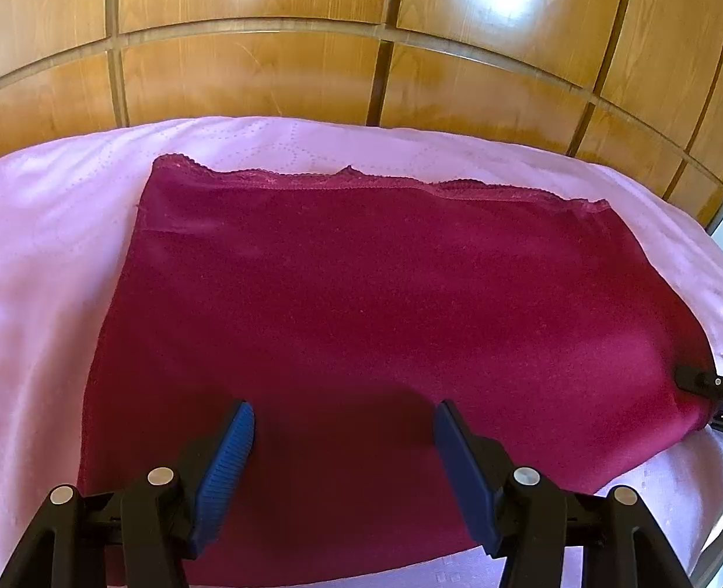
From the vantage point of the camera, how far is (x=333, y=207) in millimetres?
210

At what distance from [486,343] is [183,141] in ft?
1.17

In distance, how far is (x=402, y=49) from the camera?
1.377 ft

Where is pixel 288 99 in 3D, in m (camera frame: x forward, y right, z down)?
(0.455, -0.101, -0.280)

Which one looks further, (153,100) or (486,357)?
(153,100)

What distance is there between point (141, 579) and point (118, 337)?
124 millimetres

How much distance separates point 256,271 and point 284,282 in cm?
1.6

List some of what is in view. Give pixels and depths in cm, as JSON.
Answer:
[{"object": "wooden panelled headboard", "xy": [345, 32], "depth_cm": 39.2}, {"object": "dark red garment", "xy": [375, 336], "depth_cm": 15.8}]

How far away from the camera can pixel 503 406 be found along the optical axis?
146 mm

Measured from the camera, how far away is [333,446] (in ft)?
0.41

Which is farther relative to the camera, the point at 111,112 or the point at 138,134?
the point at 111,112

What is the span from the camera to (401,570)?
0.11 m

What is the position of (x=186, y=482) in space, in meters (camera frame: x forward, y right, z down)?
(0.069, -0.041, 0.044)

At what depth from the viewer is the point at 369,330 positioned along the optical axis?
0.16 metres

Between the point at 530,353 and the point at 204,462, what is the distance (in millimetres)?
153

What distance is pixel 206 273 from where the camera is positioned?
0.17m

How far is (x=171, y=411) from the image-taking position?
0.394 feet

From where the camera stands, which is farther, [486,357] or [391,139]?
[391,139]
